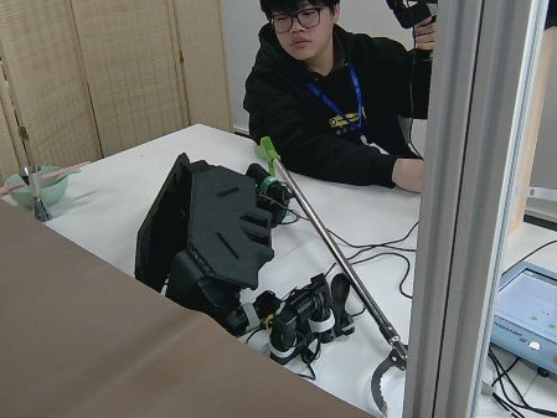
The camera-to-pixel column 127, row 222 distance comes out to 124cm.
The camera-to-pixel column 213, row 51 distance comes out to 256cm.
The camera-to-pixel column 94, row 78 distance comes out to 210cm.
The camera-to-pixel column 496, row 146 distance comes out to 38cm.
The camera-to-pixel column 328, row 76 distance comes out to 157cm.
